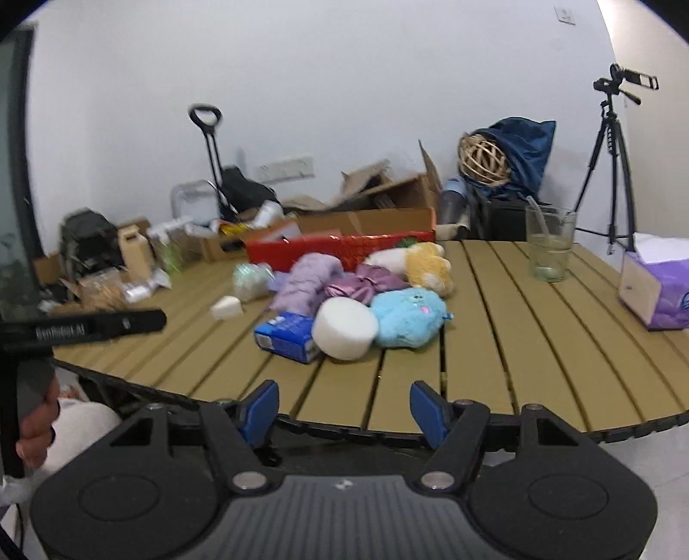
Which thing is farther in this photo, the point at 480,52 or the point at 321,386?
the point at 480,52

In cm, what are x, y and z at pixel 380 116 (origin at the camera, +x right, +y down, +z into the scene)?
(13.3, -74.9, 106.2)

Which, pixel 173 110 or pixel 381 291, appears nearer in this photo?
pixel 381 291

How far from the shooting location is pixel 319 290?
1.243 feet

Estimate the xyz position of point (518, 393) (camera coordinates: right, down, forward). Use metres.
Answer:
(0.144, 0.068, 0.233)

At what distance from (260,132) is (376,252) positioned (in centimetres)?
106.5

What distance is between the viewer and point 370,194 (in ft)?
2.661

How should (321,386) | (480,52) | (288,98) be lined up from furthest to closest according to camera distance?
(288,98)
(480,52)
(321,386)

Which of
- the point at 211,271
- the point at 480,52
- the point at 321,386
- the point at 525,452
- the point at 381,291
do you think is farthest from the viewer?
the point at 480,52

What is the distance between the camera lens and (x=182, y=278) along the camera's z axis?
0.683 m

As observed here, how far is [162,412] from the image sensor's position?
3.09 inches

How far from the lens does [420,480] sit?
57 mm

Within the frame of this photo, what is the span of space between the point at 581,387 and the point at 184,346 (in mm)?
447

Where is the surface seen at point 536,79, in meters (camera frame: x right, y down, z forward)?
(0.745, -0.905, 0.830)

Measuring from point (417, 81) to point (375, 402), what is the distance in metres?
1.207

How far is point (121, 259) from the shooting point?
100.0 cm

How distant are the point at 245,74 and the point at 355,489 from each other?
1.527 meters

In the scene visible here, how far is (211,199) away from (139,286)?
2.737 feet

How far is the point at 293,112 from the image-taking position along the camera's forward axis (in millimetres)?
1116

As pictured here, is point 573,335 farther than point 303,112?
No

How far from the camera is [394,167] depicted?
1054 mm

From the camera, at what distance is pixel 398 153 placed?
1.102 meters

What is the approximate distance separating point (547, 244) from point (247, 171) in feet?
4.102
